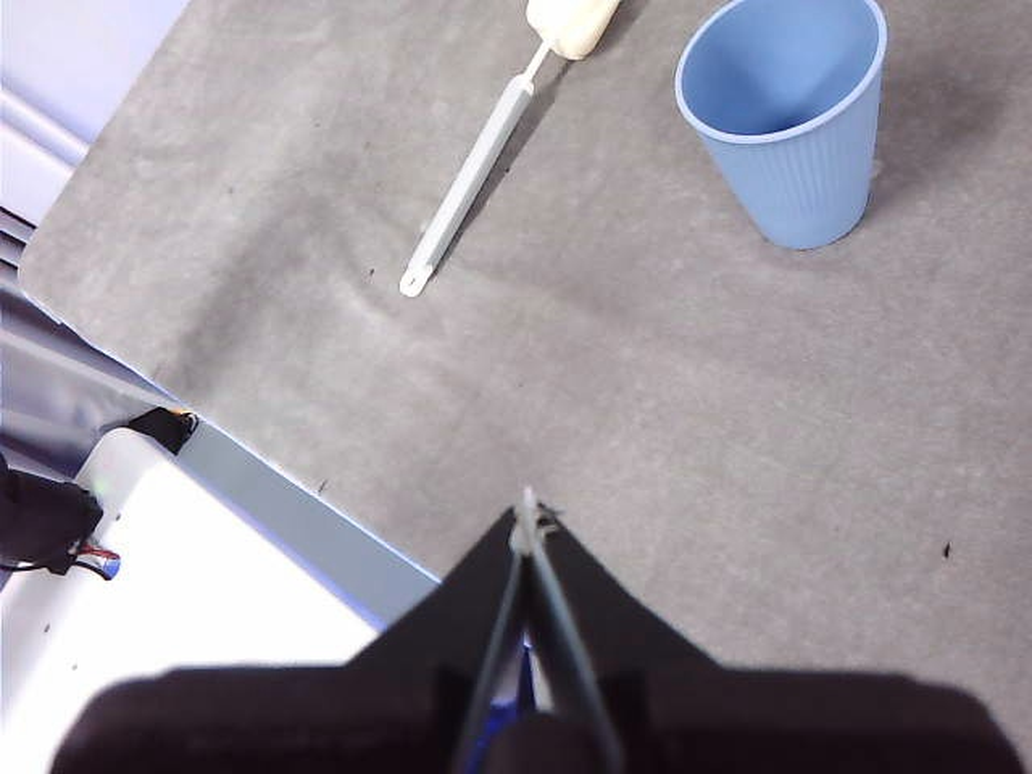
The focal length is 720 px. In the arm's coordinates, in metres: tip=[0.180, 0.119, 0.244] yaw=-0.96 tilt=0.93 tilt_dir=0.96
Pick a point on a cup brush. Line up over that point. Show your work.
Cup brush: at (482, 152)
Where the gripper would land: (750, 688)
Offset right in the picture ≈ -0.128 m
Offset up in the picture ≈ 0.335 m
Picture right, in the arm's axes = (cos(yaw), sin(yaw)) = (cos(-0.96), sin(-0.96)) = (0.574, -0.819)
Picture up, in the arm's axes = (-sin(yaw), cos(yaw)) = (0.819, 0.574)
Move = offset right × picture right + offset up × picture up = -0.128 × (0.574, -0.819) + 0.335 × (0.819, 0.574) = (0.201, 0.297) m
Goal = tip + move = (0.180, 0.119) + (0.201, 0.297) = (0.381, 0.416) m
Length of the move = √(0.201² + 0.297²) = 0.359 m
Lined up already (within 0.02 m)? 0.359 ≥ 0.02, so no
